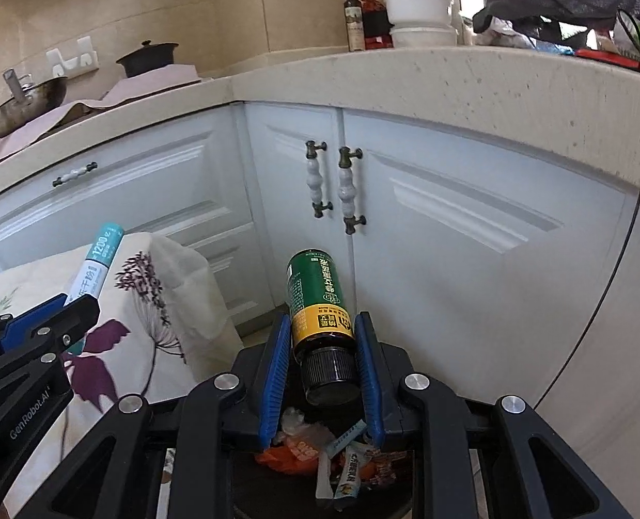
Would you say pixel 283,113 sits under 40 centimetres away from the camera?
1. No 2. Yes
1
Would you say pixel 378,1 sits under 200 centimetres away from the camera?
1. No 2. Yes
2
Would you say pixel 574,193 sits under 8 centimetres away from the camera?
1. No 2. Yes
1
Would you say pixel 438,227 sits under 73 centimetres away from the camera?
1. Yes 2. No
1
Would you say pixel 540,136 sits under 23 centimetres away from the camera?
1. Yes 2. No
1
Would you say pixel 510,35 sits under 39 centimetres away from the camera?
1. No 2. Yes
1
